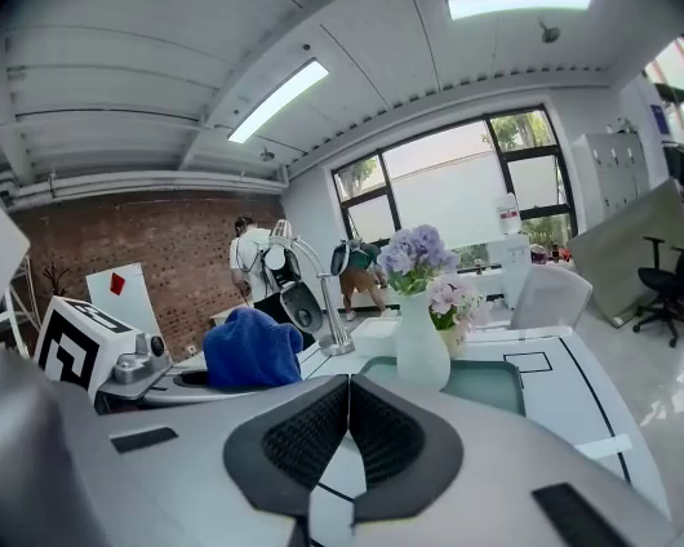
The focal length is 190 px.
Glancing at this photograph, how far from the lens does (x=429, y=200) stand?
8.814ft

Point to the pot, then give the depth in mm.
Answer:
[422, 354], 312 mm

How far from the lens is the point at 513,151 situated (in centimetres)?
188.4

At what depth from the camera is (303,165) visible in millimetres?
3262

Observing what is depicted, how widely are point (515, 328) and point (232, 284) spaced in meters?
3.313

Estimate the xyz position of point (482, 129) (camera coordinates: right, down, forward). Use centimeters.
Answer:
(193.4, -208.1, 203.3)

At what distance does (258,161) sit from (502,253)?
378.5 cm

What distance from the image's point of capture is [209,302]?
251.9cm

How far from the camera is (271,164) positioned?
3189 mm

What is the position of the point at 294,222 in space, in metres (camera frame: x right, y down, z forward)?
(-0.933, -1.010, 3.781)

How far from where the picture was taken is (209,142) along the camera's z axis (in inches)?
79.95

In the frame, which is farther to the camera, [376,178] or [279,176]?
[279,176]

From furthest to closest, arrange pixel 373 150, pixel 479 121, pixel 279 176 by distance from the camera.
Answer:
pixel 279 176 → pixel 373 150 → pixel 479 121

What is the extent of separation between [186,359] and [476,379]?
311.6 centimetres

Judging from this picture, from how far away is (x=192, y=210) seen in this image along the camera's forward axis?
2452 millimetres

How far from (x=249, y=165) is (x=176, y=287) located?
7.337ft

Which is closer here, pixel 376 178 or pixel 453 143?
pixel 453 143

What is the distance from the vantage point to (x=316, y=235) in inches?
140.96
